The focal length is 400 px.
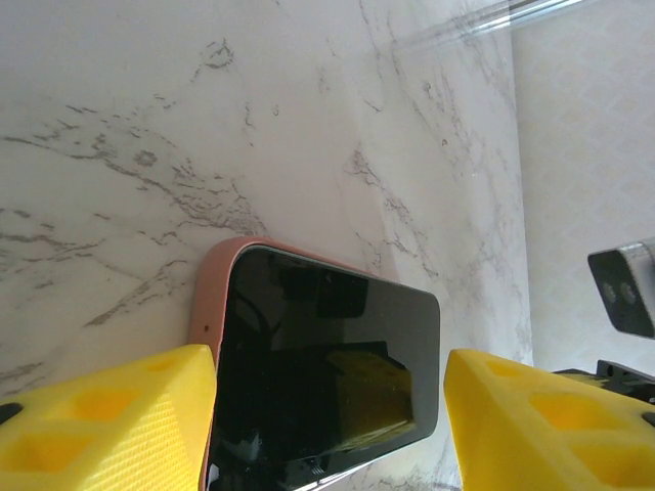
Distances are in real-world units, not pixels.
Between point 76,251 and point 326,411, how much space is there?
3.50 inches

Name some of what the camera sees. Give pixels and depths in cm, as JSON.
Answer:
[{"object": "pink soft-edged phone case", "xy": [208, 297], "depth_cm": 10.4}]

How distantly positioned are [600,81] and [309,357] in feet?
2.463

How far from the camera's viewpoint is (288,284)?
11.9cm

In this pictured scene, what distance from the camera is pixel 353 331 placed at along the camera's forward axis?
0.482 feet

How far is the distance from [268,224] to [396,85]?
0.148m

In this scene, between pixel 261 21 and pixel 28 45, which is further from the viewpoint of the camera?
pixel 261 21

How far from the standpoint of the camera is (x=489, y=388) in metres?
0.071

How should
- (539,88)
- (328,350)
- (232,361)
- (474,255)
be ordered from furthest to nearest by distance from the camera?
(539,88) > (474,255) > (328,350) > (232,361)

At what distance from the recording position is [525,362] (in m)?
0.570

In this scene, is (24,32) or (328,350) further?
(328,350)

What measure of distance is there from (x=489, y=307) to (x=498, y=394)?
1.183ft

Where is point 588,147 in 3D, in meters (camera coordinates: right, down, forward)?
(0.428, -0.156, 0.646)

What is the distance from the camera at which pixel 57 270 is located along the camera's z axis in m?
0.081

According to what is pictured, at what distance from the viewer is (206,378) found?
0.089 m

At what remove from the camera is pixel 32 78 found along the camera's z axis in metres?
0.079

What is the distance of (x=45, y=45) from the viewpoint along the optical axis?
8.2 cm

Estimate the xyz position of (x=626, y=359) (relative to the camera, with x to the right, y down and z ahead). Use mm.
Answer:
(454, 175, 598)
